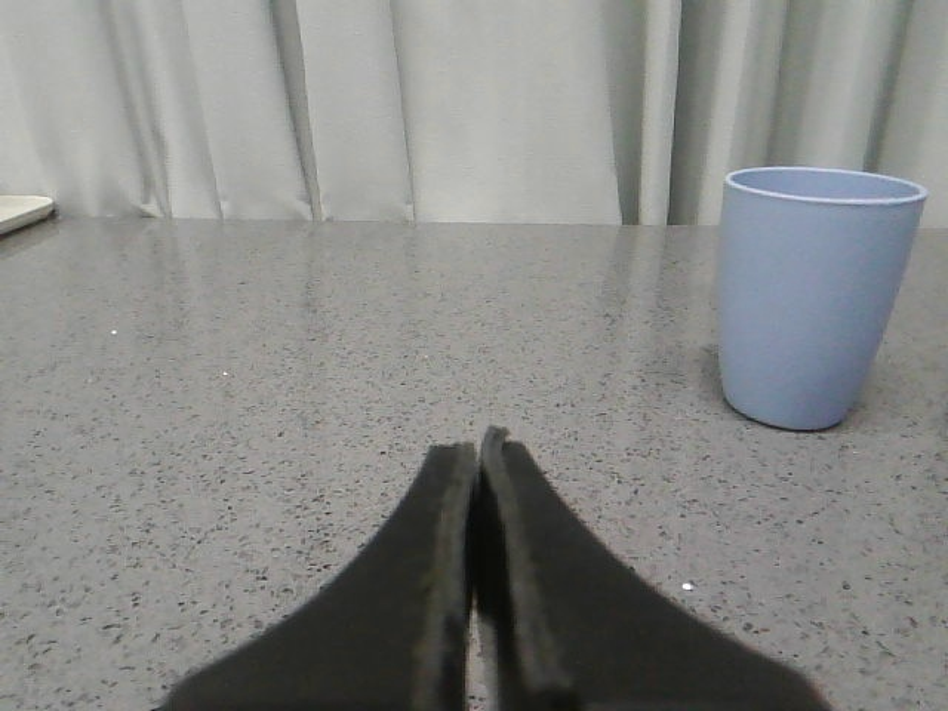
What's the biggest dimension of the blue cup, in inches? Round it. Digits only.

5

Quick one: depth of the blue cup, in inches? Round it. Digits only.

11

